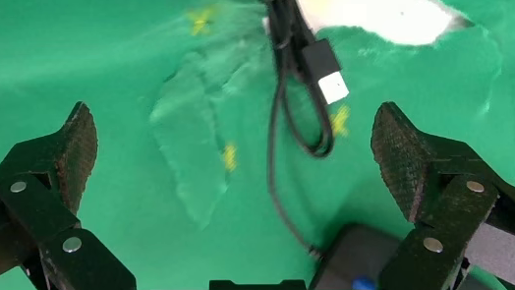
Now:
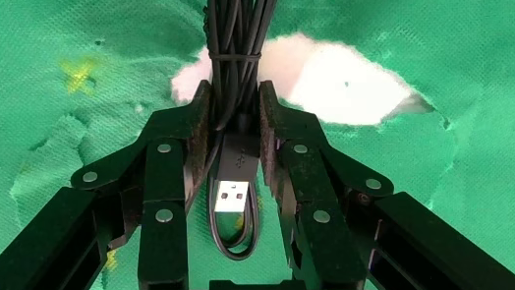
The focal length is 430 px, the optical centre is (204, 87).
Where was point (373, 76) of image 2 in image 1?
[421, 3]
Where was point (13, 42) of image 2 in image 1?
[153, 1]
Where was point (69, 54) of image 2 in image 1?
[194, 6]
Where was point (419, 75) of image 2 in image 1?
out of view
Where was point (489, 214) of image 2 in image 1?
out of view
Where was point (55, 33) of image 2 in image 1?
out of view
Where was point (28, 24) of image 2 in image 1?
out of view
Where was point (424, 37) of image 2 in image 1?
out of view
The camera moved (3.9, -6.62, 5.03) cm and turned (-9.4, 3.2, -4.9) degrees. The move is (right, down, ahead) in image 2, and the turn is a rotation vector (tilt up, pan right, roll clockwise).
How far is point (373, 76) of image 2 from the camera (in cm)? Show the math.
In image 1: (421, 3)
Lens distortion: small
Without the rotation = (421, 3) rotated by (9.4, -3.2, 4.9) degrees = (410, -51)
Disparity in y = -51 - 76 = -127 px
Pixels from centre = -51 - 87 = -138 px
Depth = (focal length · move down - pixels from centre · move ahead) / disparity = (430 · (-6.62) - (-138) · 5.03) / (-127) = (-2846.6 - (-694.14)) / (-127) = -2152.46 / (-127) = 16.9 cm
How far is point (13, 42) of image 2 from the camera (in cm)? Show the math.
In image 1: (153, 1)
Lens distortion: small
Without the rotation = (153, 1) rotated by (9.4, -3.2, 4.9) degrees = (136, -82)
Disparity in y = -82 - 42 = -124 px
Pixels from centre = -82 - 87 = -169 px
Depth = (focal length · move down - pixels from centre · move ahead) / disparity = (430 · (-6.62) - (-169) · 5.03) / (-124) = (-2846.6 - (-850.07)) / (-124) = -1996.53 / (-124) = 16.1 cm
